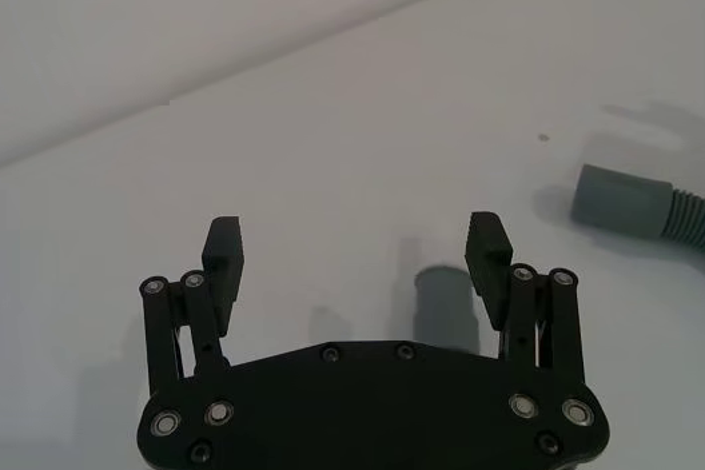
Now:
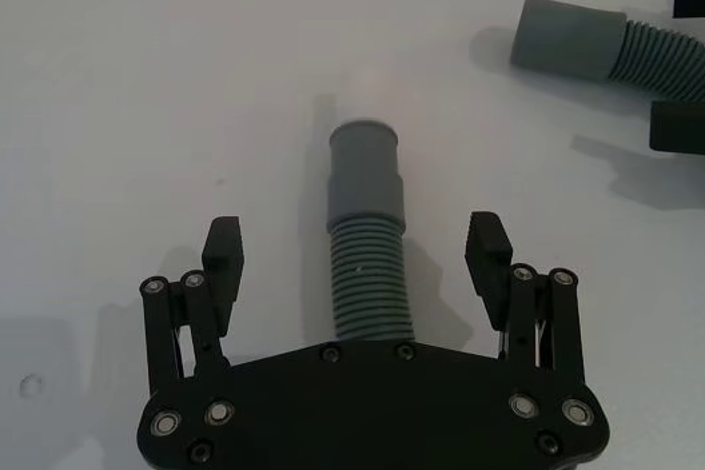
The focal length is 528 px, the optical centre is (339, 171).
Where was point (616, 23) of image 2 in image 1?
[663, 190]
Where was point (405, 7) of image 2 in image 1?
[476, 169]
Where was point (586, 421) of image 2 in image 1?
on the gripper
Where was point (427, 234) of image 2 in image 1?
hidden
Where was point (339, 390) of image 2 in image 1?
on the gripper
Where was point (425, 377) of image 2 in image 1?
on the gripper
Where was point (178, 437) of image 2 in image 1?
on the gripper
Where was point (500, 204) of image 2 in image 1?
hidden
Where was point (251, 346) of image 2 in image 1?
hidden
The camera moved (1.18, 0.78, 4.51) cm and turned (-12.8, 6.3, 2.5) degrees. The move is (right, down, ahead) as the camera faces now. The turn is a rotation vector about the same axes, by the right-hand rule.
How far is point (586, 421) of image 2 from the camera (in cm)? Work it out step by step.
Match in image 1: it moves with the camera, so can't triangulate
Estimated depth ≈ 9.5 cm
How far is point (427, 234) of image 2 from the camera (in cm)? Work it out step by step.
Match in image 1: hidden, so can't triangulate
Estimated depth ≈ 19.0 cm
